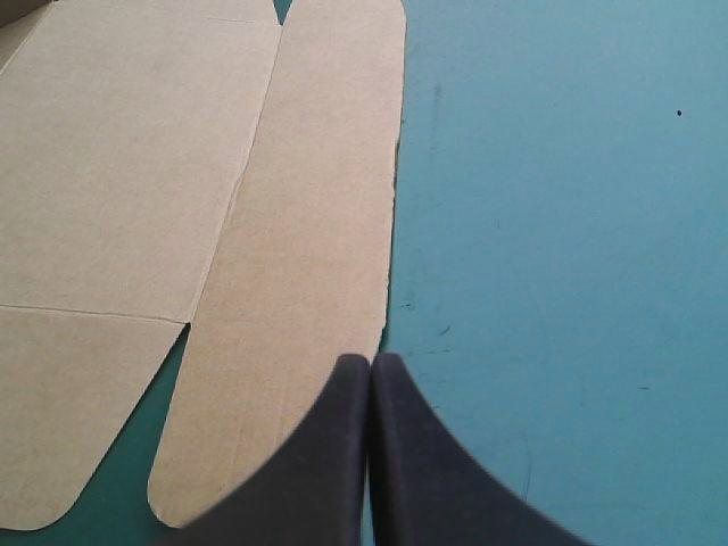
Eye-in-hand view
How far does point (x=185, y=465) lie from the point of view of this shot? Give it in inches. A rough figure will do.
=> 9 in
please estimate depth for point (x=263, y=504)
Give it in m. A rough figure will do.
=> 0.07 m
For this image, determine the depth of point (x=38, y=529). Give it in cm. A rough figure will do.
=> 23 cm
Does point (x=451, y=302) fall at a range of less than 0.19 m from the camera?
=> No
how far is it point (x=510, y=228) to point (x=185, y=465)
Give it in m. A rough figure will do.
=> 0.19 m
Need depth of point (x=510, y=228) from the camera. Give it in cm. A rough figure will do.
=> 30 cm
